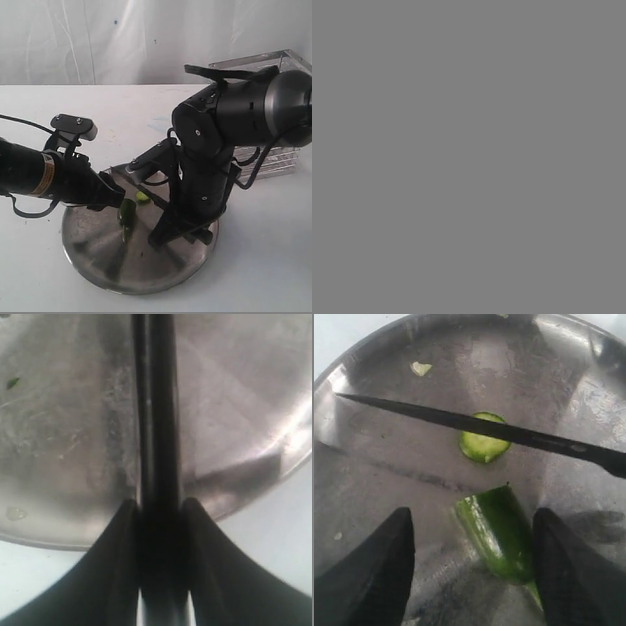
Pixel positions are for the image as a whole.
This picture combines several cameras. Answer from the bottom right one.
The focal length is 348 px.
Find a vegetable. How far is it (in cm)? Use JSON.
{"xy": [499, 530], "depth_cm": 15.2}
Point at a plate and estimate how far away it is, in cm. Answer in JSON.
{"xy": [315, 470], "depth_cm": 16.8}
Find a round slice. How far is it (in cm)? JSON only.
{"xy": [483, 439], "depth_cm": 18.4}
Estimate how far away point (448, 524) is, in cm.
17.4
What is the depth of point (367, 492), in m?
0.170
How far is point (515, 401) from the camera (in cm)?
20.9
